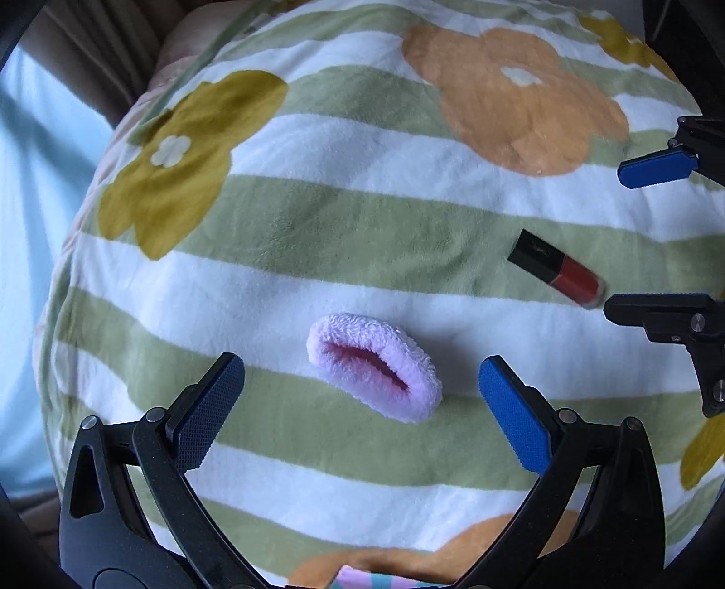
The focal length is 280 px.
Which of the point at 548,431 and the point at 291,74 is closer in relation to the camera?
the point at 548,431

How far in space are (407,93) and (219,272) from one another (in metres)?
0.242

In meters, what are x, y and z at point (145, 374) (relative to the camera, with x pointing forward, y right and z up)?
(0.198, -0.201, -0.084)

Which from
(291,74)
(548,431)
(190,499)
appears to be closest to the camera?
(190,499)

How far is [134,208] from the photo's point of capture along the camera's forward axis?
259mm

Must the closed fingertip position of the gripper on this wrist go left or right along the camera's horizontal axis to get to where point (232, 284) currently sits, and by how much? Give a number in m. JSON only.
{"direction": "left", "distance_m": 0.103}

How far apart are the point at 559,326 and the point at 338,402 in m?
0.185

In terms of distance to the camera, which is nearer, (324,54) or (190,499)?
(190,499)

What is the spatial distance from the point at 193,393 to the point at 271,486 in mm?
175

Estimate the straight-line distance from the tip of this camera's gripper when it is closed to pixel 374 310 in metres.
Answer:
0.073

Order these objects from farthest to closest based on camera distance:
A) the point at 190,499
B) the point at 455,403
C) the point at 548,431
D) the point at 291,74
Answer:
1. the point at 291,74
2. the point at 455,403
3. the point at 548,431
4. the point at 190,499

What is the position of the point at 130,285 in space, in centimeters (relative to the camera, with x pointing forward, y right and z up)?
(23.9, -25.7, -0.2)

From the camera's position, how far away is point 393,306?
200 mm

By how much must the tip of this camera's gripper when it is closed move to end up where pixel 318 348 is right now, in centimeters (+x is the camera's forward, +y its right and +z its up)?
(4.7, -2.7, -0.6)

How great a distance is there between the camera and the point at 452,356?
0.189 meters

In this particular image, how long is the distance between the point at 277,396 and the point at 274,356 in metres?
0.032

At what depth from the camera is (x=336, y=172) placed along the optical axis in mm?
224

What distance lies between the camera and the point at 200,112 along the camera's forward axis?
0.890 feet

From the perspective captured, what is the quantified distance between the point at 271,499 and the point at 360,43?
46.7 cm

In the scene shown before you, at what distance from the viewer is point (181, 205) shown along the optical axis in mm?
245

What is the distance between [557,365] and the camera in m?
0.183

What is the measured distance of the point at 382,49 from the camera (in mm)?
233

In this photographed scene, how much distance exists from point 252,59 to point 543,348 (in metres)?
0.444

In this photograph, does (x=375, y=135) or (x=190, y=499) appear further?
(x=375, y=135)

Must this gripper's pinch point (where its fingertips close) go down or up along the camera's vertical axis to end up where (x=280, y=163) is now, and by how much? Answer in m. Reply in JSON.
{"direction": "up", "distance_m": 0.140}

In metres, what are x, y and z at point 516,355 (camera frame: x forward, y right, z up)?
(0.186, 0.116, -0.054)

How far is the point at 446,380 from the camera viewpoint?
18.6cm
